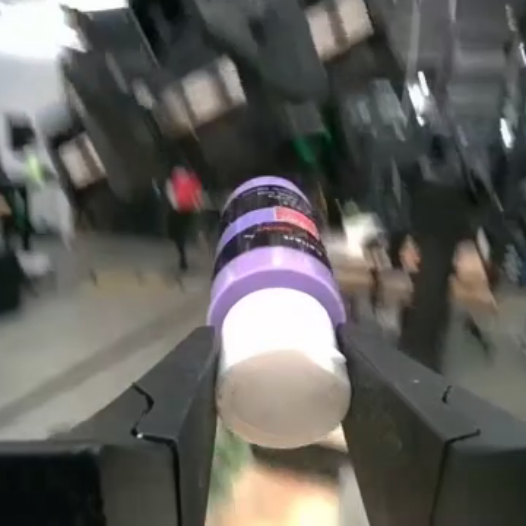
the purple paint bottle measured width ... 0.030 m
